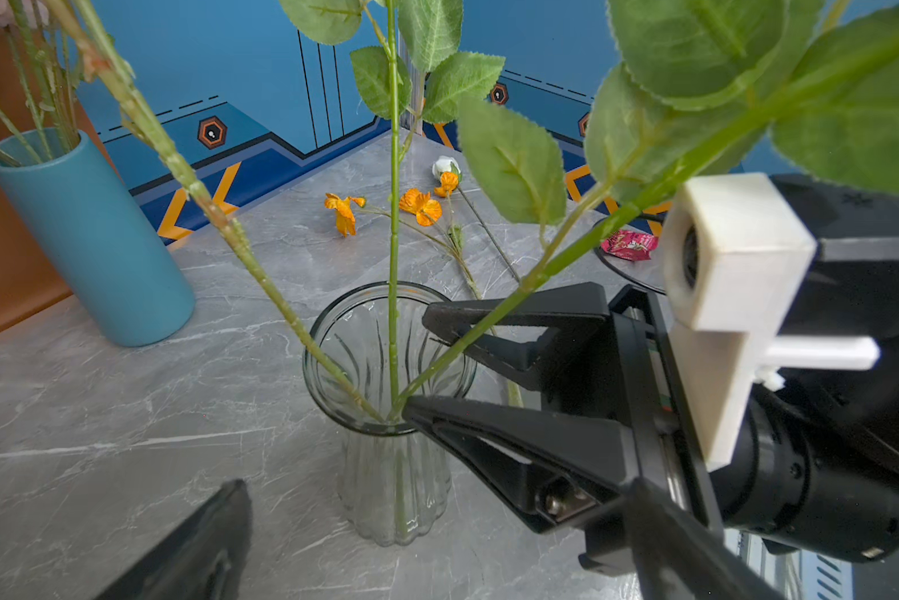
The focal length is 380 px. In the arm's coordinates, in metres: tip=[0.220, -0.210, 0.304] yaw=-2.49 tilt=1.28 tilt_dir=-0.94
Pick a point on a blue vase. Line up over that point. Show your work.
Blue vase: at (89, 243)
Spot straight below the gripper: below the image
Error right in the image: about -0.313 m
Error up in the image: about 0.253 m
Image right, in the arm's axes = (cos(yaw), sin(yaw)) = (cos(-2.49), sin(-2.49)) = (-0.795, -0.606)
Image up, in the arm's axes = (-sin(yaw), cos(yaw)) = (0.606, -0.795)
Move = error right * image right + error up * image up = -0.313 * (-0.795, -0.606) + 0.253 * (0.606, -0.795) = (0.402, -0.011) m
Goal = tip + move = (0.220, -0.210) + (0.402, -0.011) = (0.622, -0.221) m
Length of the move = sqrt(0.402^2 + (-0.011)^2) = 0.402 m
Lined up already (within 0.02 m)? 0.402 >= 0.02, so no
